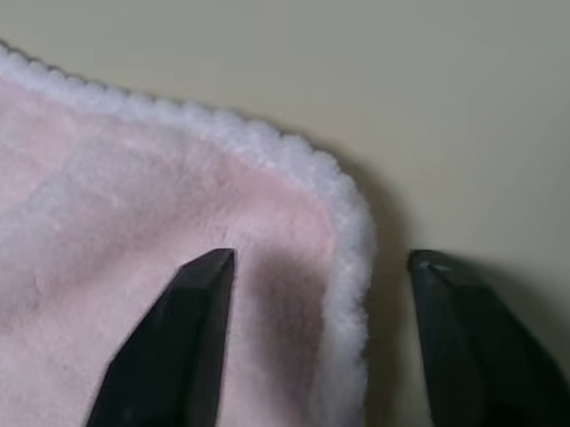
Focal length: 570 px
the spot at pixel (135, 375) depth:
0.08 meters
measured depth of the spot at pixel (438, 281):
0.10 meters
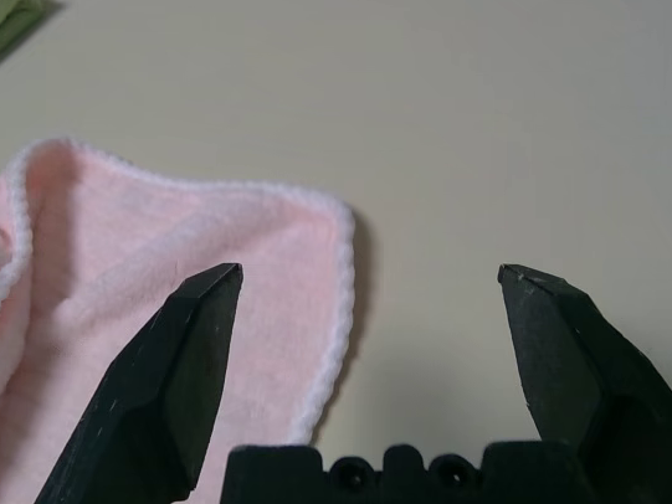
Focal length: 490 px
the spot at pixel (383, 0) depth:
0.32 meters
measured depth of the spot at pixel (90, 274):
0.26 meters
